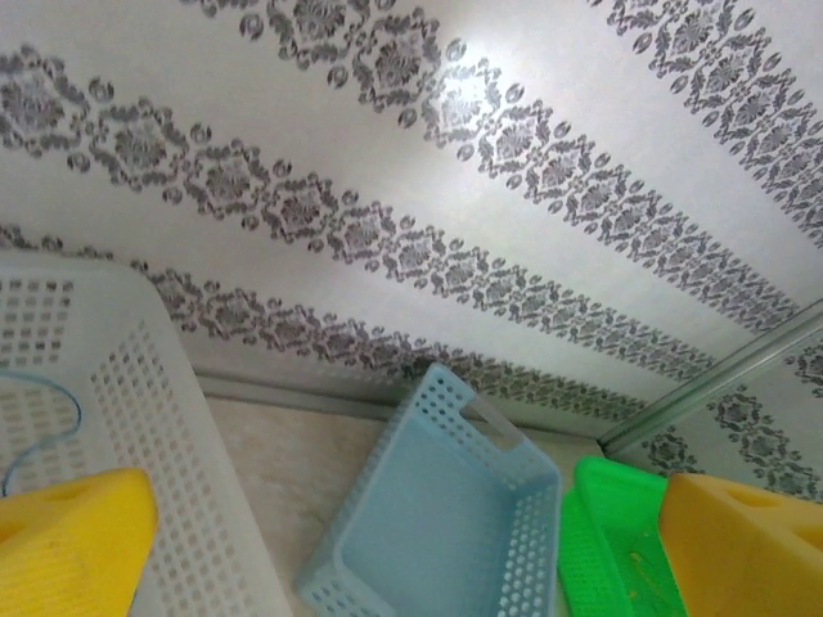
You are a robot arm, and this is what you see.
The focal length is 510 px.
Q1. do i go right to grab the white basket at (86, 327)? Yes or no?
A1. No.

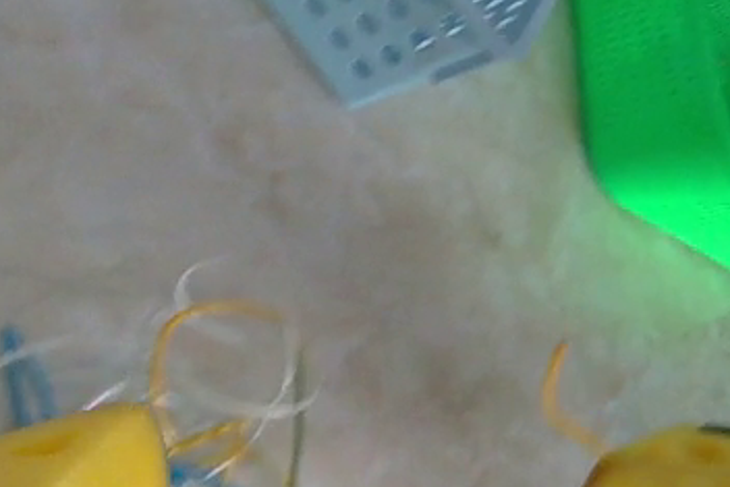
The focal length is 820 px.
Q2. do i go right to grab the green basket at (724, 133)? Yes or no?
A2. Yes.

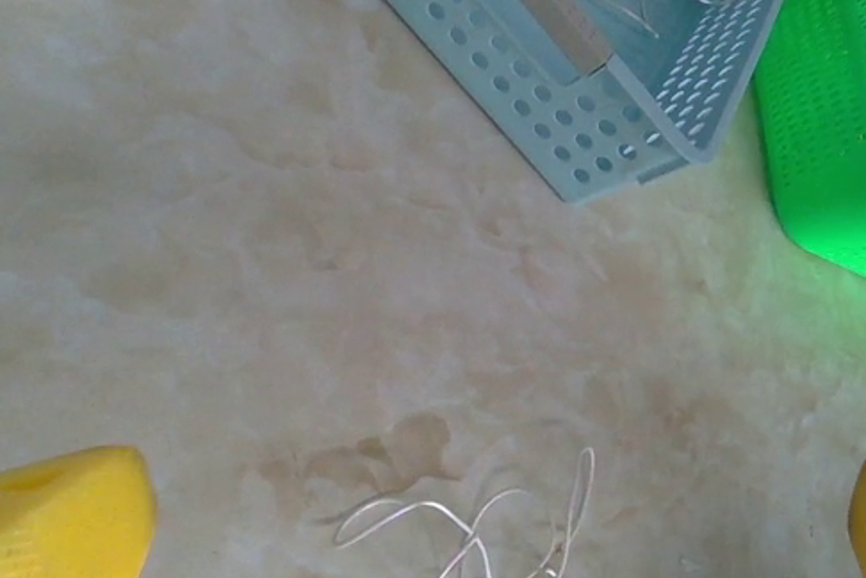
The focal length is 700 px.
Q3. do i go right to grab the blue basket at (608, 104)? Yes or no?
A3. Yes.

